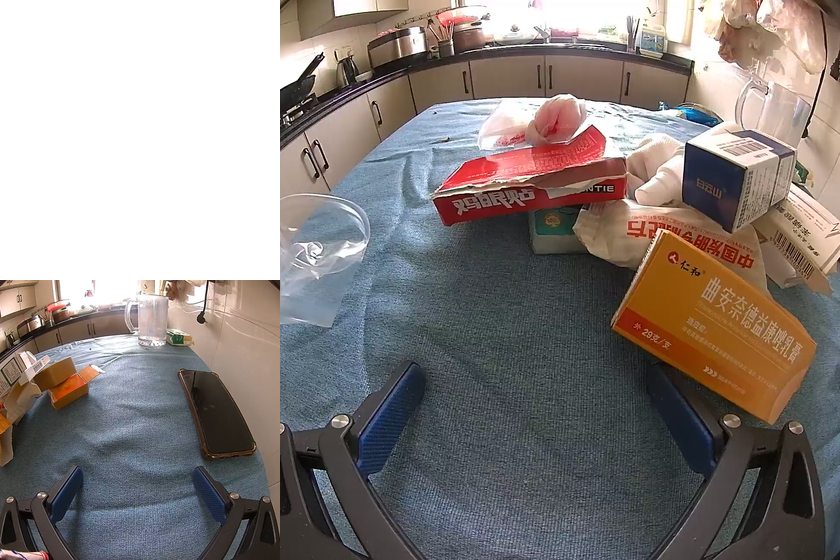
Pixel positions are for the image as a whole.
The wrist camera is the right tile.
camera depth of the blue bench located at x=496, y=301 (cm)	13
spatial distance the blue bench located at x=496, y=301 to the orange box located at x=715, y=323 (cm)	10
the spot at x=421, y=310 vs the orange box located at x=715, y=323 farther	spot at x=421, y=310
